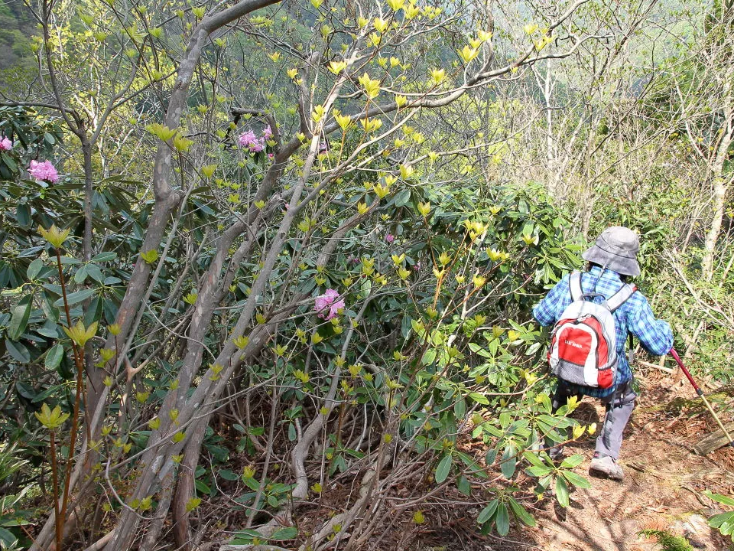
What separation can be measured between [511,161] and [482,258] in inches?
208

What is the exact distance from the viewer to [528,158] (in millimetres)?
7656

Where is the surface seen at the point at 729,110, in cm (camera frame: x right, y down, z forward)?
(471, -214, 643)

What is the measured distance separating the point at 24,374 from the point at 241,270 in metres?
1.24

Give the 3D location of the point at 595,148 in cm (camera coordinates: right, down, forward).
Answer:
(249, -139, 545)

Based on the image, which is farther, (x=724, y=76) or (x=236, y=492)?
(x=724, y=76)

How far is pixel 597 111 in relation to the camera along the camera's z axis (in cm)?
603

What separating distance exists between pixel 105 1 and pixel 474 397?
215 cm

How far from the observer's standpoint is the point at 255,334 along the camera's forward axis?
6.02 feet

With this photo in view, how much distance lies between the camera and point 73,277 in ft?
7.07

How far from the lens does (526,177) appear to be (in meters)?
7.76

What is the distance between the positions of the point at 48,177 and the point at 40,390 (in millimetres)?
1118

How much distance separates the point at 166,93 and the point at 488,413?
4.36 m

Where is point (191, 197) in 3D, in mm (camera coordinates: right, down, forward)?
(-840, -376, 2465)

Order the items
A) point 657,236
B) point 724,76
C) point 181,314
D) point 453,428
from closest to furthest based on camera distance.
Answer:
point 453,428, point 181,314, point 657,236, point 724,76

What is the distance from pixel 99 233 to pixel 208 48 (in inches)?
122

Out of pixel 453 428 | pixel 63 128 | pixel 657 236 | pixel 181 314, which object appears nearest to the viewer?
pixel 453 428

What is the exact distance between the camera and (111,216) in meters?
2.77

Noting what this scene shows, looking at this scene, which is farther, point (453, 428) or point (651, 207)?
point (651, 207)

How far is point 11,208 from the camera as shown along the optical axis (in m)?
2.68

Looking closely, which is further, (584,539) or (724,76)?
(724,76)

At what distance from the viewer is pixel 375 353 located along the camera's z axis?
3108 millimetres

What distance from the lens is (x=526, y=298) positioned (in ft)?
10.6
